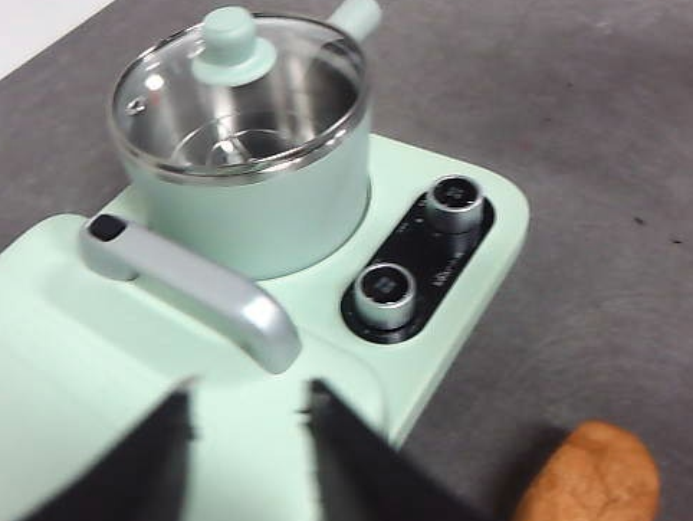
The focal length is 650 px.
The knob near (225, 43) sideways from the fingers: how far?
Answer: 1.5cm to the left
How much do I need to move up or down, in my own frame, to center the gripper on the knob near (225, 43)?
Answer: 4.8cm up
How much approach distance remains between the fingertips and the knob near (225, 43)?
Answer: roughly 27.0cm
